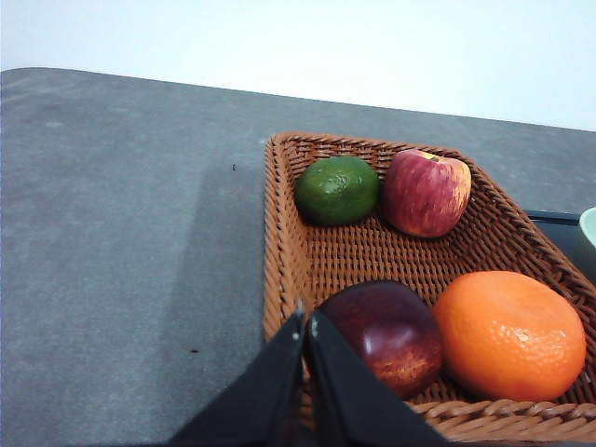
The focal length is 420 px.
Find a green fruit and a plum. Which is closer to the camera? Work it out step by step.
Green fruit: pixel (337, 190), depth ≈ 33.5 cm
Plum: pixel (386, 336), depth ≈ 19.4 cm
Depths: 19.4 < 33.5
Closer to the camera: plum
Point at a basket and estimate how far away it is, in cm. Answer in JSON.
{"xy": [373, 256], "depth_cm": 34.1}
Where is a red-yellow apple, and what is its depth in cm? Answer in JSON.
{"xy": [426, 192], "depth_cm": 33.3}
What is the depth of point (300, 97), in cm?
71.6
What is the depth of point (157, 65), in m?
0.669
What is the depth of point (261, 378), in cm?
8.8
